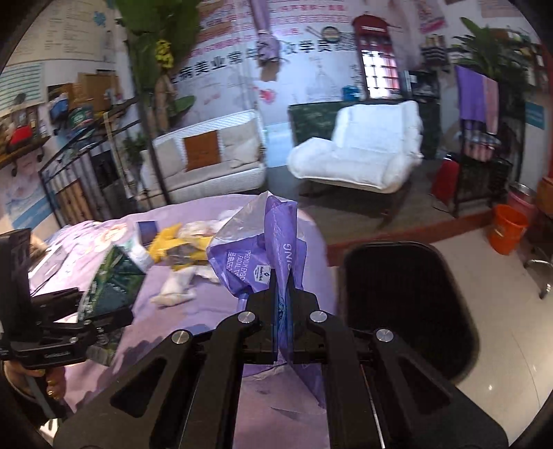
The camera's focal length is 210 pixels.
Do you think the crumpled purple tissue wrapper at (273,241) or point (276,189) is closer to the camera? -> Going with the crumpled purple tissue wrapper at (273,241).
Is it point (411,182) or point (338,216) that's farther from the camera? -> It would be point (411,182).
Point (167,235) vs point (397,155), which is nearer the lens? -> Point (167,235), by the look of it.
